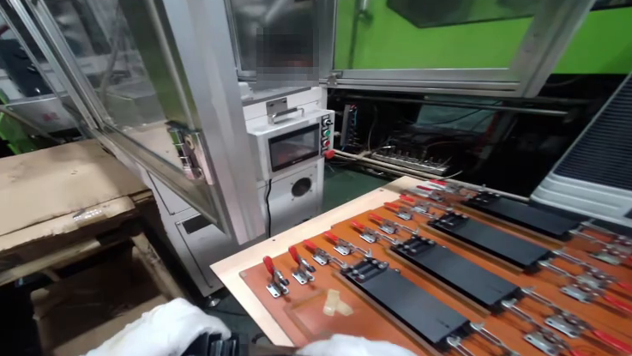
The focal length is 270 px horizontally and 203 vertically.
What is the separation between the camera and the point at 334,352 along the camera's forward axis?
22.3cm

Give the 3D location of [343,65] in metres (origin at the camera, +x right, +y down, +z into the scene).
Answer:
(0.154, -0.945, 1.876)

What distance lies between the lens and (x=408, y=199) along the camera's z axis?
0.900 metres

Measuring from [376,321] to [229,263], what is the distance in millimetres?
333

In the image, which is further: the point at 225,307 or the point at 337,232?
the point at 225,307

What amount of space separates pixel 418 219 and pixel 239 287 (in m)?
0.534

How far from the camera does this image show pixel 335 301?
0.552 metres

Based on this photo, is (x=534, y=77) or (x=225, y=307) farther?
(x=225, y=307)

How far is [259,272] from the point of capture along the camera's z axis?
0.592 m

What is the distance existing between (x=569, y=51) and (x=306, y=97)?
107.1cm

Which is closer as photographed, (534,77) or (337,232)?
(534,77)

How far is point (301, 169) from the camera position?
1.069 metres

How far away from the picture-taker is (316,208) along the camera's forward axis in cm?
125.6

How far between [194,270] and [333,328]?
62.4cm

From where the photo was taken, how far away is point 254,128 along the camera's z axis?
75.9 centimetres

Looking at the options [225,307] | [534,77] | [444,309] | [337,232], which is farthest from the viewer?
[225,307]

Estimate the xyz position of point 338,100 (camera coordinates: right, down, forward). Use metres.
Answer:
(0.135, -0.722, 2.055)

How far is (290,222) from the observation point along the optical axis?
3.756 feet

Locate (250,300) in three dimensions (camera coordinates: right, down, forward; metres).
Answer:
(-0.134, 0.342, 0.538)

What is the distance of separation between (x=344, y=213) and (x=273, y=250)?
274 mm

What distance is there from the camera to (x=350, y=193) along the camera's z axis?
205.8cm

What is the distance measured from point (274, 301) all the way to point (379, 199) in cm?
52.9

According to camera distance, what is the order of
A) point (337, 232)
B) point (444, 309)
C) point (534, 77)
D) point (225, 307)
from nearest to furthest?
point (444, 309), point (534, 77), point (337, 232), point (225, 307)
